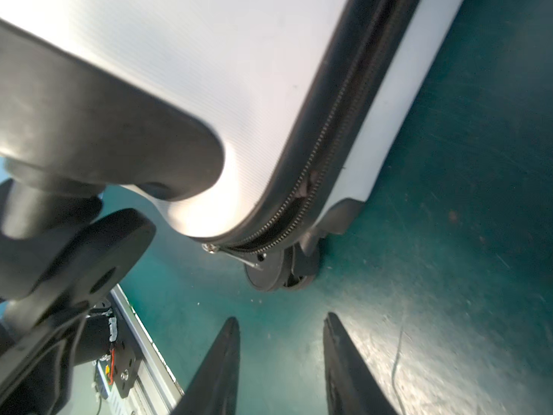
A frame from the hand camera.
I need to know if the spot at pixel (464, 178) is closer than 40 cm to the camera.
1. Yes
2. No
1
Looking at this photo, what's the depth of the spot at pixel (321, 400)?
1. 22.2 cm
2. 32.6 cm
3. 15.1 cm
1
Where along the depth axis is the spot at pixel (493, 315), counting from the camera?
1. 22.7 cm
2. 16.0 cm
2
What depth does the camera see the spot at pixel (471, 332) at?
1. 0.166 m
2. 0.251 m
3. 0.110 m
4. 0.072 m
1
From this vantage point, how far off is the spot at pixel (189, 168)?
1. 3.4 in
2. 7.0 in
1
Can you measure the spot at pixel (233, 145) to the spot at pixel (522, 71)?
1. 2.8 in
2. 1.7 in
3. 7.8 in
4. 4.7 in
3
